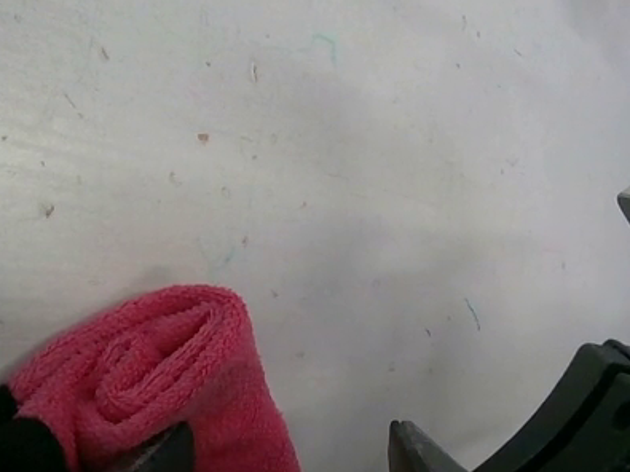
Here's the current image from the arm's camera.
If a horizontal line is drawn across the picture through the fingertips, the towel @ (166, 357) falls above it.
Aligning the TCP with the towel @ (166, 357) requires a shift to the left.
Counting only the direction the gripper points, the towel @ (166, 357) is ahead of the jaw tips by 0.5 cm.
